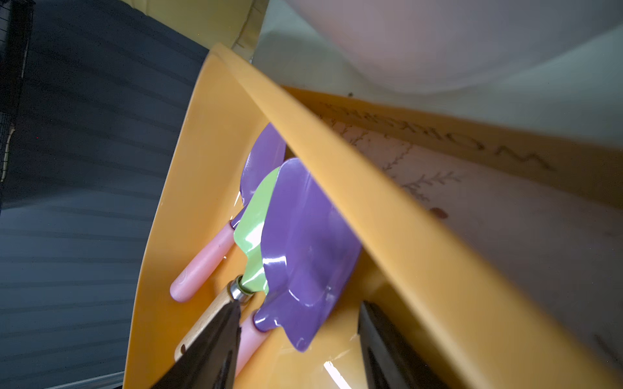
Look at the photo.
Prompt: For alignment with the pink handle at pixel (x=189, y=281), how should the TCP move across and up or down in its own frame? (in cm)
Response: To line the gripper up with the pink handle at pixel (x=189, y=281) in its own frame, it should move 11.3 cm left and 8.4 cm down.

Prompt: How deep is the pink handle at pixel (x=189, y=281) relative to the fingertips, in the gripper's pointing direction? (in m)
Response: 0.093 m ahead.

